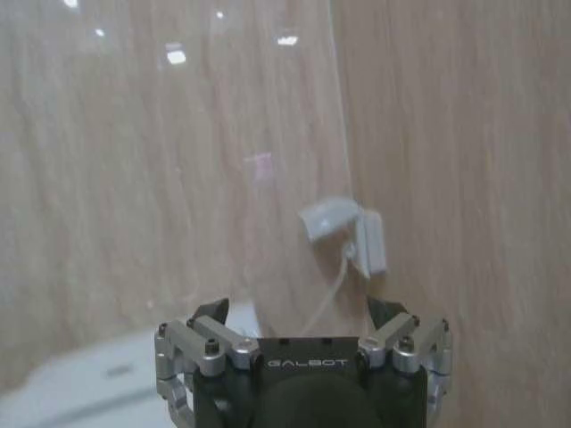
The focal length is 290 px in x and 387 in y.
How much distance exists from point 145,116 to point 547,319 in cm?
74.4

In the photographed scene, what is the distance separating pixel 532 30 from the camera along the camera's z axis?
25.5 centimetres

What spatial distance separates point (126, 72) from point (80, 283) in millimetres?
377

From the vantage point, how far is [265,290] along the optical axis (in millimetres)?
722

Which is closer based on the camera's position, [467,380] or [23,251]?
[467,380]

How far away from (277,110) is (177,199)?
0.947ft

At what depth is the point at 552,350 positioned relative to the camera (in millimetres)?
272

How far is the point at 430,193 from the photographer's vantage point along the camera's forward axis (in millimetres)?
422

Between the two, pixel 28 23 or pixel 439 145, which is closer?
pixel 439 145

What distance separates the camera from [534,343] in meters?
0.288

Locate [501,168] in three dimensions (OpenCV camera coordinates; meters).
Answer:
(0.219, -0.040, 0.299)

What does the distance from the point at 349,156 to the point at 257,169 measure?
0.227 meters

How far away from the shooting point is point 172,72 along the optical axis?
0.678 m

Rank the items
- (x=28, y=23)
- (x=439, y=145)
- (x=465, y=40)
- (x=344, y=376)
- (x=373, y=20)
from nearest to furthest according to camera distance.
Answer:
(x=344, y=376), (x=465, y=40), (x=439, y=145), (x=373, y=20), (x=28, y=23)

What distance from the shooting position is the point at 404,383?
0.422ft

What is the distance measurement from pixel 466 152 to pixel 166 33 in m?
0.646

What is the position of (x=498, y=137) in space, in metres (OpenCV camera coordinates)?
(0.215, -0.063, 0.298)

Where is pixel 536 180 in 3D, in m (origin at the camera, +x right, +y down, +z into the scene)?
(0.225, -0.027, 0.265)

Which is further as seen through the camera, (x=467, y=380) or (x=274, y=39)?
(x=274, y=39)

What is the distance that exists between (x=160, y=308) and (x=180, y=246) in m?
0.121

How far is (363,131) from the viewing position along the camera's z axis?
0.624 meters

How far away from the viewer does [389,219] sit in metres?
0.561

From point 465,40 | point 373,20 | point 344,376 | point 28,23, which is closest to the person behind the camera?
point 344,376
